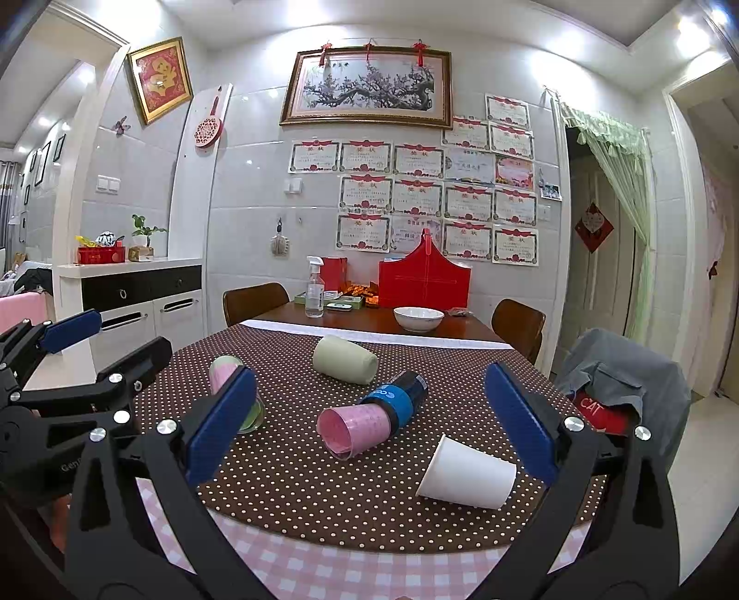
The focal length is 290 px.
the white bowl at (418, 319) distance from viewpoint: 0.877 m
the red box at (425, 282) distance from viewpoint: 1.258 m
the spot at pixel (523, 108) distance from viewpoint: 1.297 m
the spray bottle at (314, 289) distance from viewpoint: 1.018 m
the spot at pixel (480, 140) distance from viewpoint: 1.353 m
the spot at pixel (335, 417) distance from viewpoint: 0.328 m
